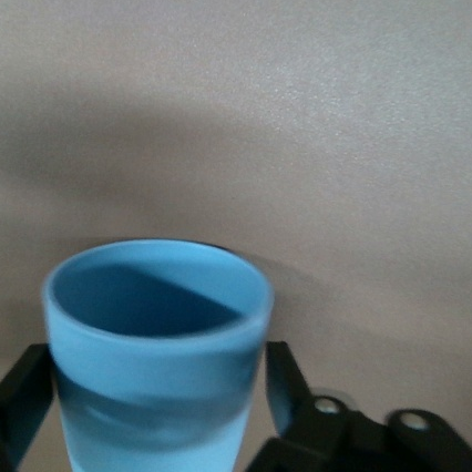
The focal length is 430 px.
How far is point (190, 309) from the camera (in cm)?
18.6
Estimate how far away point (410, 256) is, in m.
0.182
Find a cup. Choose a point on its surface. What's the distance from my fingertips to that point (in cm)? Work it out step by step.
Where the fingertips would meet: at (160, 363), depth ≈ 16.4 cm
Cup: at (157, 321), depth ≈ 18.8 cm
Ahead = object depth - fingertip depth = 18.8 - 16.4 = 2.4 cm
Right of the fingertips ≈ -0.3 cm
Down from the fingertips ≈ -1.0 cm
Total distance = √(ahead² + right² + down²) = √(2.4² + (-0.3)² + (-1.0)²) = 2.6 cm
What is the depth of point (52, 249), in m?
0.191
